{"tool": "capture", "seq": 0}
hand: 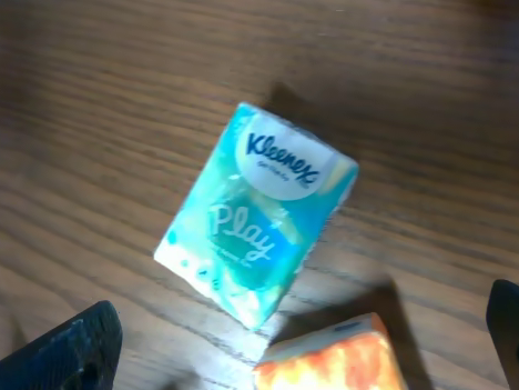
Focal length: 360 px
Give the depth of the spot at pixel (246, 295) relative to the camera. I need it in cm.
13.5
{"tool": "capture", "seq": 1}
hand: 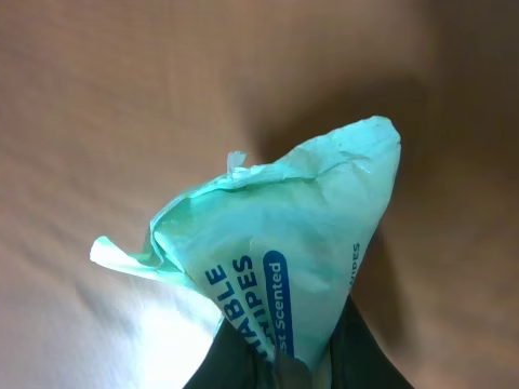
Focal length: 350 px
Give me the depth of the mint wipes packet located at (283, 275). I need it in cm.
7.4
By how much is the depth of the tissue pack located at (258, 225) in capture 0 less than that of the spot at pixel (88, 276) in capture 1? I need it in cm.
2.5
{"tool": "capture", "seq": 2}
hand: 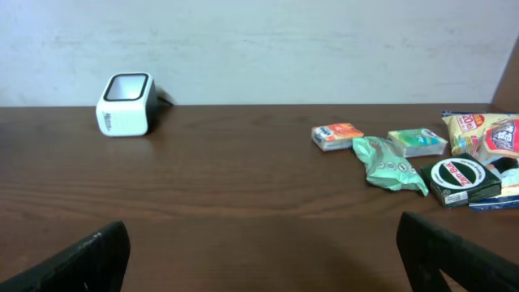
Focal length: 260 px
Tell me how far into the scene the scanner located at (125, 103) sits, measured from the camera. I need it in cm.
45.1
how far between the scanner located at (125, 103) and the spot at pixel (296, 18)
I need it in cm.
35.9
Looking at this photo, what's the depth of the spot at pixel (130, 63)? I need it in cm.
56.5
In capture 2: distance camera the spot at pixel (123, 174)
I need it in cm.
39.7
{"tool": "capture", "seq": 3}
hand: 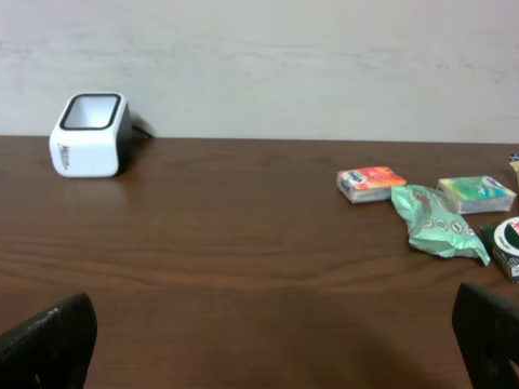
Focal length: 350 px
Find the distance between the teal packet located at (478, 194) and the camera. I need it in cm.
41.7
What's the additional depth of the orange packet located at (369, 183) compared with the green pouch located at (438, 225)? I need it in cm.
8.8
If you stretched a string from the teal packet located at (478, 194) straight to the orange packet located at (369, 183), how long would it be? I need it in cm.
12.8
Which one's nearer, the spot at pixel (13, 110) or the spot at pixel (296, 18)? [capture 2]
spot at pixel (296, 18)
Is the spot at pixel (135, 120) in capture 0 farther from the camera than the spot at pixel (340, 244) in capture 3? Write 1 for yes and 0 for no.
0
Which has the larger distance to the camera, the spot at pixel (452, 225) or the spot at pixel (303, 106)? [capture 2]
spot at pixel (303, 106)
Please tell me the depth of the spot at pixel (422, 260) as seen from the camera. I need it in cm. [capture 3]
35.4
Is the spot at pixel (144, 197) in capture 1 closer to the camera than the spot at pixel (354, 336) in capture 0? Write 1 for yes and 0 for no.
0
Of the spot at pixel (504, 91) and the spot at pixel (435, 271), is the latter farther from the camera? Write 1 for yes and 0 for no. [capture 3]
0
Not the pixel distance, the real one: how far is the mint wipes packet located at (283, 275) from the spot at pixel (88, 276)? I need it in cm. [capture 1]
11.7
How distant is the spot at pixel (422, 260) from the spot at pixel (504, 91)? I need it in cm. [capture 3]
39.6
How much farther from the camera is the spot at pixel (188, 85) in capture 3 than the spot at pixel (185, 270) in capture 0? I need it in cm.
42.7
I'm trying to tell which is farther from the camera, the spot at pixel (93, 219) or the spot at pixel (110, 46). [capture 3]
spot at pixel (110, 46)
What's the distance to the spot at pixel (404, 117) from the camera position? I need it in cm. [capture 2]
54.8
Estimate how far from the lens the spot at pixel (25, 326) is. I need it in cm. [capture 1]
16.3
